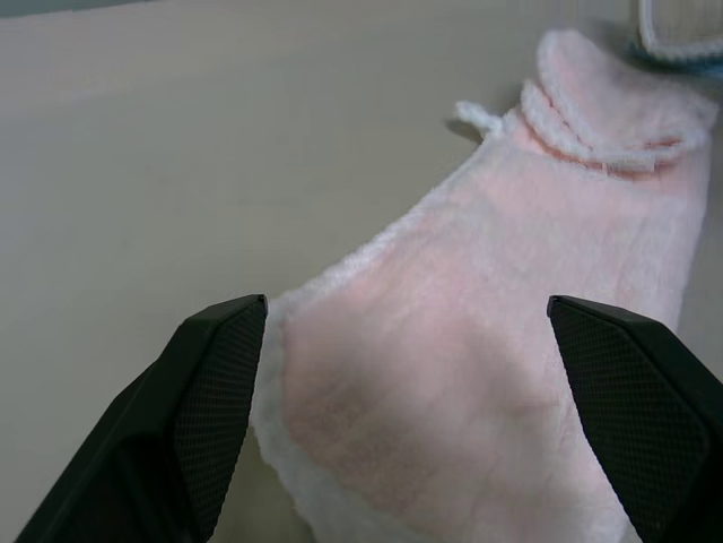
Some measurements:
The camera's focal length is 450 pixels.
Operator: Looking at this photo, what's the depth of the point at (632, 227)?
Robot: 8.3 in
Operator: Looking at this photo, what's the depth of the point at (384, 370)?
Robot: 5.8 in
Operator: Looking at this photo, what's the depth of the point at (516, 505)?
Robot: 4.9 in
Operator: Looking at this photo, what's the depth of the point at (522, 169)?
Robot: 9.2 in
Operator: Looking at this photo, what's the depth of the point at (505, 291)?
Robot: 6.9 in
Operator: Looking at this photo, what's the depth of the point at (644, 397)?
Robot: 2.7 in
